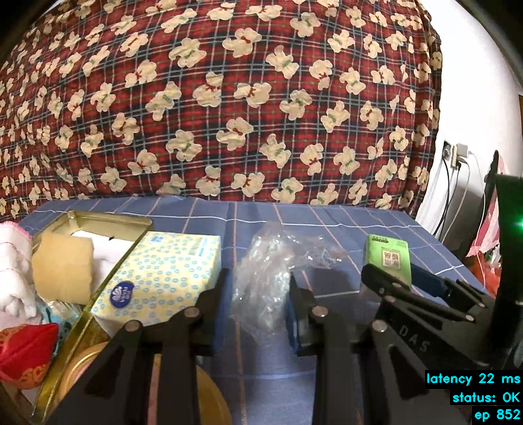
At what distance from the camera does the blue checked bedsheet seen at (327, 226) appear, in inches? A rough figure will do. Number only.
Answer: 15
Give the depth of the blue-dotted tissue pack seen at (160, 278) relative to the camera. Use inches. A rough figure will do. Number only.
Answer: 6
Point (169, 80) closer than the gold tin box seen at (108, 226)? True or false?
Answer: false
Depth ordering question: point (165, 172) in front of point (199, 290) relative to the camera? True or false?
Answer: false
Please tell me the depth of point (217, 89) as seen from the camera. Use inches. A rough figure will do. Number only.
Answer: 13
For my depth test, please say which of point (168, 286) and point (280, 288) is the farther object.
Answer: point (168, 286)
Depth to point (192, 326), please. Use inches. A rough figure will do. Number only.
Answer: 3
